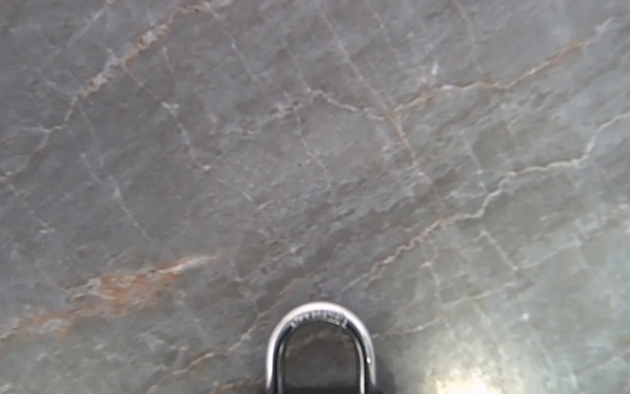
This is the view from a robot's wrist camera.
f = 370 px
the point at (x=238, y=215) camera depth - 96 millimetres
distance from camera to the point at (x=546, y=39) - 93 millimetres
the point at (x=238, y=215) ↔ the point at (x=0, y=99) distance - 67 millimetres
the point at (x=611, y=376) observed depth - 95 millimetres
